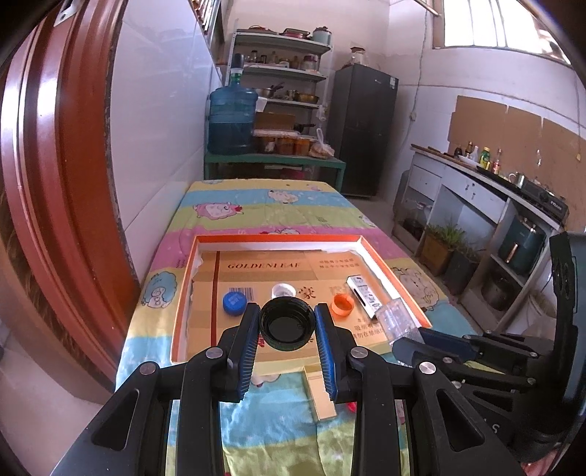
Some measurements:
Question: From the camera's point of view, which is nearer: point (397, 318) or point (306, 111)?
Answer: Point (397, 318)

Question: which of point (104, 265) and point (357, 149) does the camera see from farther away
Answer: Point (357, 149)

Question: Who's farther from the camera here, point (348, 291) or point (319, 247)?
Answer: Point (319, 247)

